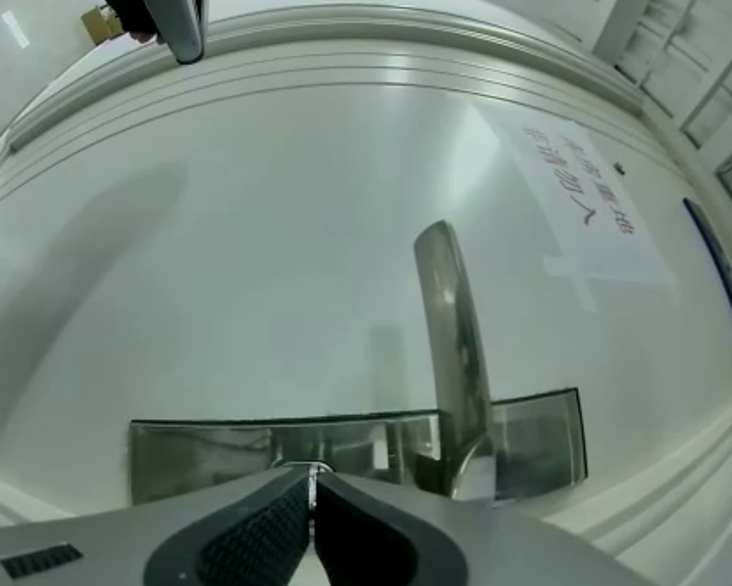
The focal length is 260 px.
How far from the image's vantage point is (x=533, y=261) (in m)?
0.233

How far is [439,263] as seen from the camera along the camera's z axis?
0.432 feet

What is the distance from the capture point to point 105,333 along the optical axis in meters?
0.157

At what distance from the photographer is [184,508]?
0.148 ft

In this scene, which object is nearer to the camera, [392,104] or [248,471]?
[248,471]

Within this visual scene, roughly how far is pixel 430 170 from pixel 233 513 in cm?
30.7

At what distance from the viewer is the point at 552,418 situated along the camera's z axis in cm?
16.5

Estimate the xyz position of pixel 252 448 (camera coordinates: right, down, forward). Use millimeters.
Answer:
(-68, 94, 132)

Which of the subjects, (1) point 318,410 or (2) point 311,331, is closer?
(1) point 318,410

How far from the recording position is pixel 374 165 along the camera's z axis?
0.266 meters

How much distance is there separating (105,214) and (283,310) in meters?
0.260

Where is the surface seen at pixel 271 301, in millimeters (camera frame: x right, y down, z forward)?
(-69, 5, 186)

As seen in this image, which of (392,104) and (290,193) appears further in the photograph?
(392,104)

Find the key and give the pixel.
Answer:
(308, 466)

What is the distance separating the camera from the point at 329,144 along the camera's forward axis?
27.7 centimetres

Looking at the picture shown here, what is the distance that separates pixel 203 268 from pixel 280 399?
127 mm

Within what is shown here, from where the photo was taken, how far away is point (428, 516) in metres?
0.055

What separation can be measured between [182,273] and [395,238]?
18.1cm
